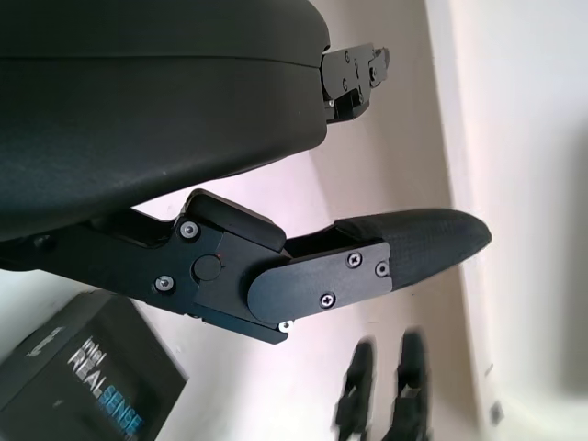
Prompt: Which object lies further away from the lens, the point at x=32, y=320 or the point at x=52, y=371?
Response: The point at x=32, y=320

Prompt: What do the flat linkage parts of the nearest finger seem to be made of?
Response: Dark metal, held with screws

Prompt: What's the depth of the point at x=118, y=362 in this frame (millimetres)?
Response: 217 mm

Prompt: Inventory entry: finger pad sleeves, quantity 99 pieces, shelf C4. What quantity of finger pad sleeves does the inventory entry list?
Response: 99 pieces

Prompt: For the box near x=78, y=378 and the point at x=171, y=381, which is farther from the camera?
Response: The point at x=171, y=381

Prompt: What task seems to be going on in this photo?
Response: A robot hand is held open near a white surface, not gripping anything visible.

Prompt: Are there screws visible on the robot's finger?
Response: Yes, several are visible.

